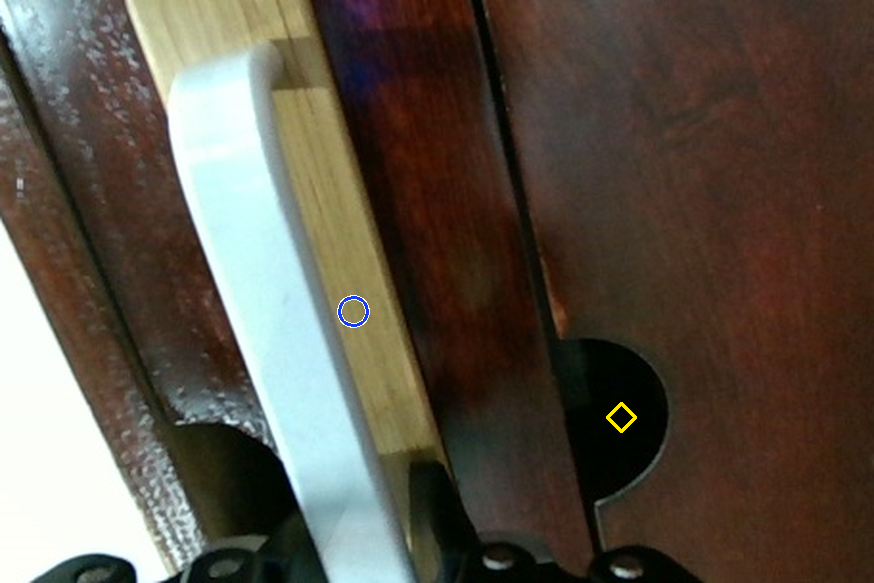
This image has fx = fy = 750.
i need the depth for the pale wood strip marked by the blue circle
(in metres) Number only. 0.138
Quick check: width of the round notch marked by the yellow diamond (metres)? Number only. 0.021
